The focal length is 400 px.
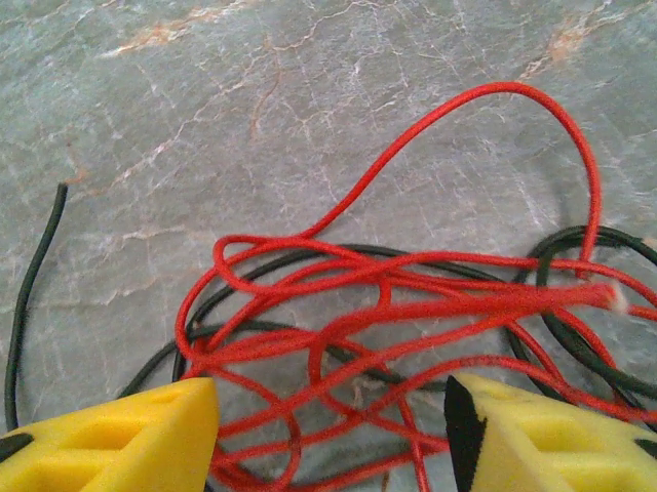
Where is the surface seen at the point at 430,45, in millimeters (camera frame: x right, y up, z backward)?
(42, 80, -158)

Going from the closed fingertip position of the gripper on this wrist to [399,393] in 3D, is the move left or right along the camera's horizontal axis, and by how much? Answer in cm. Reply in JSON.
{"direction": "right", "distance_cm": 2.4}

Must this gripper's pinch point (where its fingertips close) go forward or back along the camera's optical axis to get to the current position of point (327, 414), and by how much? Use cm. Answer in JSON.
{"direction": "forward", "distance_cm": 4.5}

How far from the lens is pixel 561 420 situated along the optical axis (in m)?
0.069

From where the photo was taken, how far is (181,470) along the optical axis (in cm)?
7.6

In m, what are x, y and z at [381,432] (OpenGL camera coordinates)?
(0.020, -0.063, -0.137)

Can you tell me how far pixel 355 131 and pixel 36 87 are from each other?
0.134 metres

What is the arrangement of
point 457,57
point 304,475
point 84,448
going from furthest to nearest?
point 457,57
point 304,475
point 84,448

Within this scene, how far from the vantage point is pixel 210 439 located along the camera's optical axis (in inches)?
3.64

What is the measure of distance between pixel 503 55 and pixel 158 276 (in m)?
0.157

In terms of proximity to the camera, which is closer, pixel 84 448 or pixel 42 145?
pixel 84 448

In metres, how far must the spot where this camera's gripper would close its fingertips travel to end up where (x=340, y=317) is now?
0.050

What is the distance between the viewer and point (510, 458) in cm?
6.0

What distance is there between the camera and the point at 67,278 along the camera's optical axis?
0.153 metres

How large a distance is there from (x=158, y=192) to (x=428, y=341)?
11.4cm

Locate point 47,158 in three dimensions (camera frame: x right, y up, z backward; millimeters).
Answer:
(-111, 36, -161)

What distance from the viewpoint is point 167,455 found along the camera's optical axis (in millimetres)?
71

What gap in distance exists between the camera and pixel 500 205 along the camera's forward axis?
5.78 inches

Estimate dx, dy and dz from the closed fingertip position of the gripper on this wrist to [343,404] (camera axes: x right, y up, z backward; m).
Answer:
(0.006, -0.019, -0.043)

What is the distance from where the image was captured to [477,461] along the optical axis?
0.074 meters

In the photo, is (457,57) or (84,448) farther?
(457,57)

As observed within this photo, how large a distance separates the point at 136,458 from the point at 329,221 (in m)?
0.101

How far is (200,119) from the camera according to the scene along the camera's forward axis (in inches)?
6.28

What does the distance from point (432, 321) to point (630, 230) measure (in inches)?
3.08

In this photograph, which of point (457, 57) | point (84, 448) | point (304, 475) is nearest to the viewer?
point (84, 448)

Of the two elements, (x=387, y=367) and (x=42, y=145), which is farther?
(x=42, y=145)

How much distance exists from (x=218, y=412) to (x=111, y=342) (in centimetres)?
7.2
